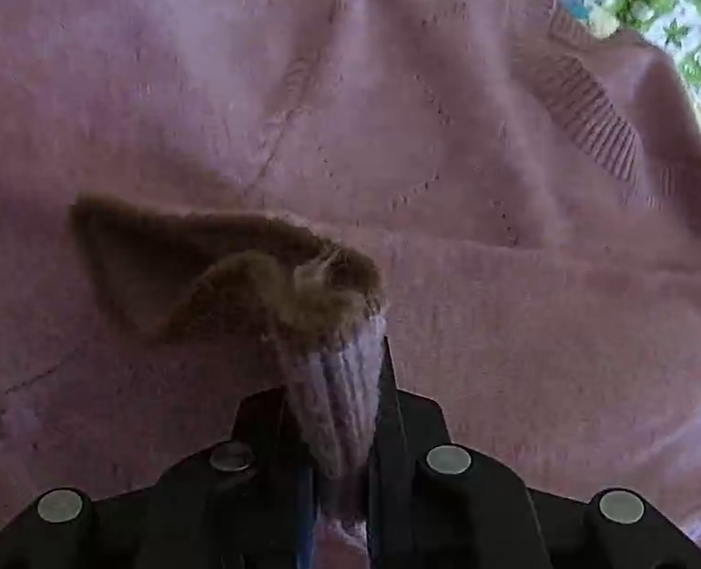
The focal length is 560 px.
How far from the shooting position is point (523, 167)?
229mm

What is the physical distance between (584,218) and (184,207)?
0.17m

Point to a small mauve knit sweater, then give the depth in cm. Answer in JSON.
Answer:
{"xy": [188, 102], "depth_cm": 18.1}

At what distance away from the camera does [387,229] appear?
0.656ft

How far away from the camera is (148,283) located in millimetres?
162

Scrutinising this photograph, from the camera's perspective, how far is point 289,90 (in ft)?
0.67

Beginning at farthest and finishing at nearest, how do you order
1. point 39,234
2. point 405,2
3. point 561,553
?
point 405,2, point 39,234, point 561,553

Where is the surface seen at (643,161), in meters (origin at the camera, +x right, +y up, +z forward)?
(0.156, 0.060, 0.266)

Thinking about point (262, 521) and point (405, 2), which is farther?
point (405, 2)

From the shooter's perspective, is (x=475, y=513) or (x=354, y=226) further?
(x=354, y=226)

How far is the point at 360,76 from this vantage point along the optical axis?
215 mm

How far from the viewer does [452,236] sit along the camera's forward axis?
0.21m

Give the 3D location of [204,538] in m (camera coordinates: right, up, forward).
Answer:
(-0.018, -0.033, 0.065)

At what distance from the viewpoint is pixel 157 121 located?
0.17m

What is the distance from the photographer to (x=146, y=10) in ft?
0.58

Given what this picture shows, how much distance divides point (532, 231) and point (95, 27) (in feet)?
0.61

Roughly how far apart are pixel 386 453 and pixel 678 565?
0.152 feet

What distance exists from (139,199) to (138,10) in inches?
2.81
